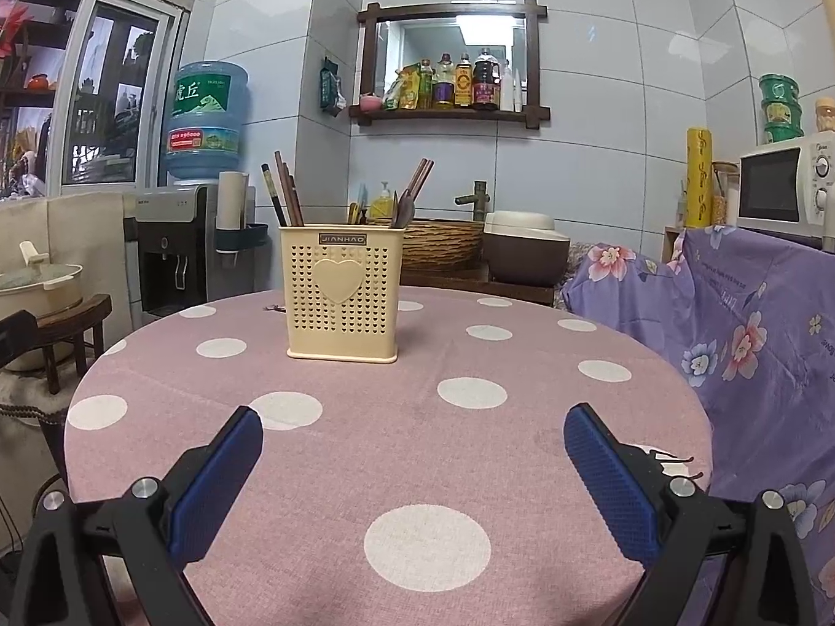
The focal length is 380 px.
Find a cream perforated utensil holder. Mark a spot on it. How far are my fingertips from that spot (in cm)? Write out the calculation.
Where the fingertips would meet: pixel (416, 404), depth ~ 12.9 cm
Cream perforated utensil holder: pixel (343, 293), depth ~ 42.2 cm
Ahead = object depth - fingertip depth = 42.2 - 12.9 = 29.3 cm
Right of the fingertips ~ -8.0 cm
Down from the fingertips ~ -4.4 cm
Distance = sqrt(ahead**2 + right**2 + down**2) = sqrt(29.3**2 + (-8.0)**2 + (-4.4)**2) = 30.7 cm
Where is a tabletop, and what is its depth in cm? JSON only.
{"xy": [412, 444], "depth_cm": 28.7}
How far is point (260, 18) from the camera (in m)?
1.027
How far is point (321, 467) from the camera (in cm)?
25.0
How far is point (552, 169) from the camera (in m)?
1.300
